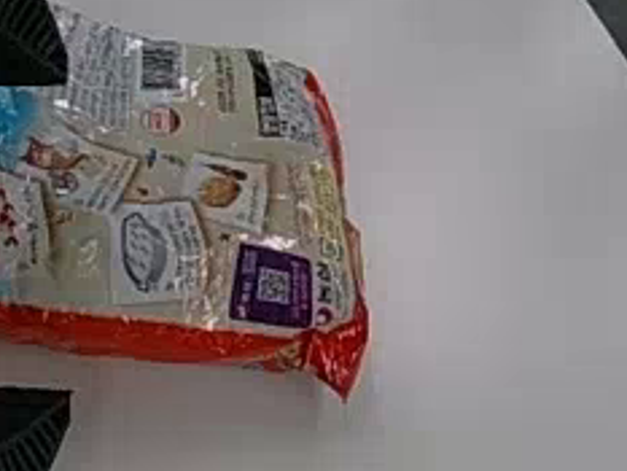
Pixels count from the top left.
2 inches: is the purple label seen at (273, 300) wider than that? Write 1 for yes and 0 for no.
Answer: 0
